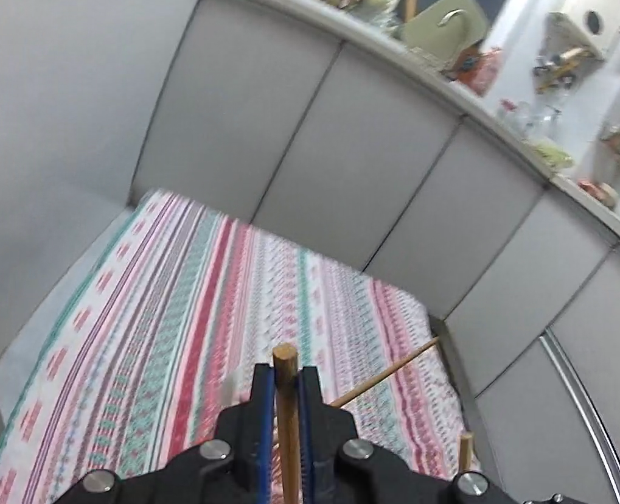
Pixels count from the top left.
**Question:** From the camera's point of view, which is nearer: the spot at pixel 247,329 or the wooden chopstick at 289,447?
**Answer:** the wooden chopstick at 289,447

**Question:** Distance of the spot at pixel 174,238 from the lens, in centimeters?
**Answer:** 54.1 centimeters

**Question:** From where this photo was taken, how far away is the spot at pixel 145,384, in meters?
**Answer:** 0.319 meters

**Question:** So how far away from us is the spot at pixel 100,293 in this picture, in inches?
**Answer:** 15.0 inches

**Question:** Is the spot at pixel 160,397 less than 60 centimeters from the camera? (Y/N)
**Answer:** Y

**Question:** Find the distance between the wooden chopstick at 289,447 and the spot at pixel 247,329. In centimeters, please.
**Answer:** 34.9 centimeters

